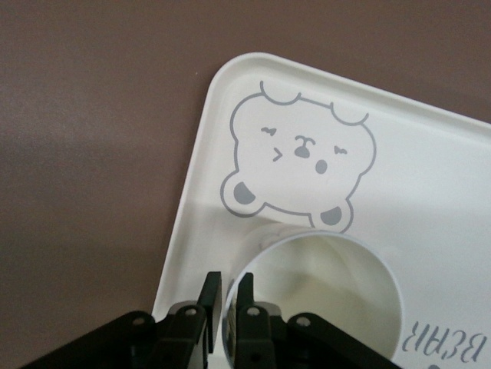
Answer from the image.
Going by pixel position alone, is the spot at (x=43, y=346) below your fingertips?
yes
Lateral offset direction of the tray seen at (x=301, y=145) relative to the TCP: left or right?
right
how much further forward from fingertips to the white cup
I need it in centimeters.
about 3.3 cm
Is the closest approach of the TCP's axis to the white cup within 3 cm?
no
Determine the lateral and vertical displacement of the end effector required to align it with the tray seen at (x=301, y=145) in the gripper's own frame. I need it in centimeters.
right by 4.6 cm, up by 8.7 cm
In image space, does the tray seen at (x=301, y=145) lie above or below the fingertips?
above
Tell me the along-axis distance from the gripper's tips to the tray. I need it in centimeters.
about 4.5 cm
